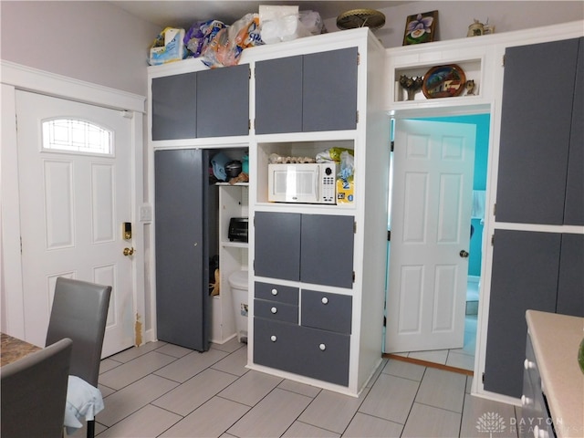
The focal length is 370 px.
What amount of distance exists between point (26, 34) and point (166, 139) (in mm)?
1131

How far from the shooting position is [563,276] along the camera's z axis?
86.4 inches

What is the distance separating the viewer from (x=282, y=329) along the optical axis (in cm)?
274

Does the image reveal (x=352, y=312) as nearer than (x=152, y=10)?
Yes

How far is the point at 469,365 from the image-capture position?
2.90m

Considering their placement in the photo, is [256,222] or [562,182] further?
[256,222]

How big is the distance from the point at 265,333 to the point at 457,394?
1.41 m

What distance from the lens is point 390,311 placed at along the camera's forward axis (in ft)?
10.1

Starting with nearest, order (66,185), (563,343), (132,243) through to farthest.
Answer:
(563,343) → (66,185) → (132,243)

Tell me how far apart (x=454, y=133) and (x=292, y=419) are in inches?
96.7

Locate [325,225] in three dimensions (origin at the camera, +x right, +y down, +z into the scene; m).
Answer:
(0.23, 0.05, 2.53)

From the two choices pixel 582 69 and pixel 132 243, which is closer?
pixel 582 69

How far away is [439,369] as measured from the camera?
289cm

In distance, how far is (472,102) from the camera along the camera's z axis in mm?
2408

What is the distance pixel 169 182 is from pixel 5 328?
152cm

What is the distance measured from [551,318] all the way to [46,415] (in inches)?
75.6

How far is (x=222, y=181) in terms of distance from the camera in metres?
3.24

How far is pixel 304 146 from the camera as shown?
10.1ft

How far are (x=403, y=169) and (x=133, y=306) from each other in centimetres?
257

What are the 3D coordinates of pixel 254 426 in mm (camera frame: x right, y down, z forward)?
(-224, 1229, 2188)

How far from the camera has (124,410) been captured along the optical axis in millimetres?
2312

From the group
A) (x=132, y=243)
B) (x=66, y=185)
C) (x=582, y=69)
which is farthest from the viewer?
(x=132, y=243)

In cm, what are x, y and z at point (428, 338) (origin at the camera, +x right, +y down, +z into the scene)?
(116, 101, 313)
